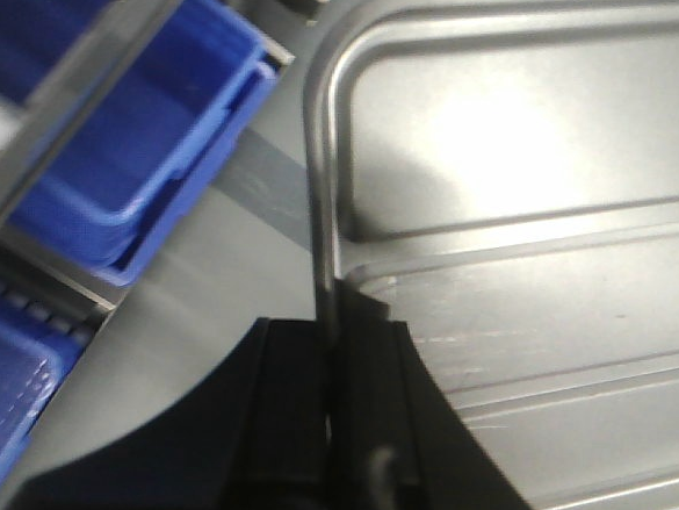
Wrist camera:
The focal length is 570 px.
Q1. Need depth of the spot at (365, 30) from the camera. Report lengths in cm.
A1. 11.6

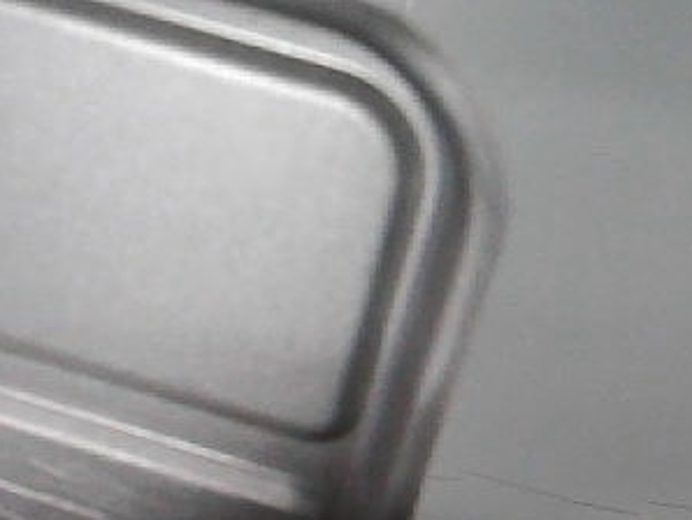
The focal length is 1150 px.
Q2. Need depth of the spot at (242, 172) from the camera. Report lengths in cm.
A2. 10.7

